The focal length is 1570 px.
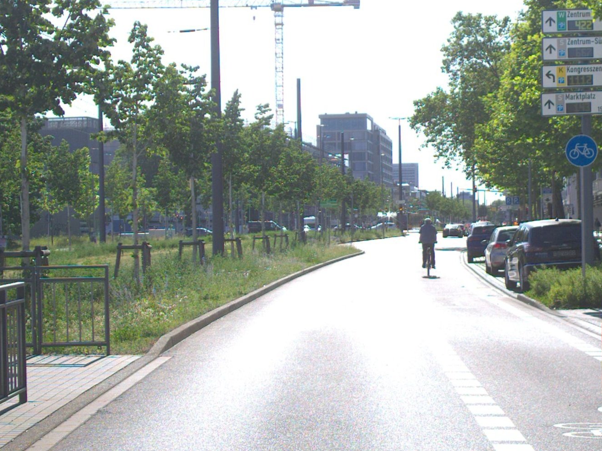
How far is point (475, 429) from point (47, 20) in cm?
1049

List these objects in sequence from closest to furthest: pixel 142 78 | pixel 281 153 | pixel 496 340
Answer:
pixel 496 340 → pixel 142 78 → pixel 281 153

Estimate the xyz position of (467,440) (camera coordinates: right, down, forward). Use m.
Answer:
(1.13, 1.45, 10.57)

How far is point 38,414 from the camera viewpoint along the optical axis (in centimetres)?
1177

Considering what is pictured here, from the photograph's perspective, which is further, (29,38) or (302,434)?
(29,38)

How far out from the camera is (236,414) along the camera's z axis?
468 inches

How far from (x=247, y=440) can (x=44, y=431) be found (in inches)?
57.9

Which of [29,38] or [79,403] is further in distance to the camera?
[29,38]

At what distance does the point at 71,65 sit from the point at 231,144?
25.8 metres

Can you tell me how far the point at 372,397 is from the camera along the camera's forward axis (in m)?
13.2

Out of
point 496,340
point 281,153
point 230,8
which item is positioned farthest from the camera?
point 281,153

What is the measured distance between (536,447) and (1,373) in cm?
388

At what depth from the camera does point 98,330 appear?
751 inches

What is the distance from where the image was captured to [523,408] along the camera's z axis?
40.8 ft

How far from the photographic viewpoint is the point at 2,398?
37.6 ft

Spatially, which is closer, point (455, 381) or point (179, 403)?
point (179, 403)

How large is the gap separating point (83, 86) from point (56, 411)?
352 inches

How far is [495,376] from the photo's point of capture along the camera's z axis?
591 inches

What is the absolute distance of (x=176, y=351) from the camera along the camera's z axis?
57.1 ft

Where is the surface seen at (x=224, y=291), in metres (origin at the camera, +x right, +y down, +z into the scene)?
(-1.41, 1.21, 29.04)

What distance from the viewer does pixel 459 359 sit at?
16.8 meters

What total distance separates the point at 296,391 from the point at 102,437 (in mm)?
3152

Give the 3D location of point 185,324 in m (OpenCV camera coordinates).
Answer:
(-1.52, 1.29, 20.61)
